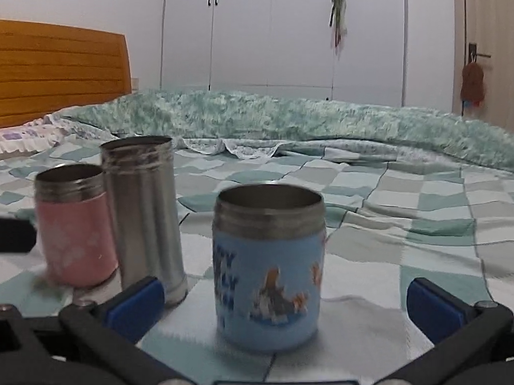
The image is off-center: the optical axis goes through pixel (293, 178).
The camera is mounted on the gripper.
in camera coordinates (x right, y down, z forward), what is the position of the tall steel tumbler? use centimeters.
(-11.9, -2.1, 27.5)

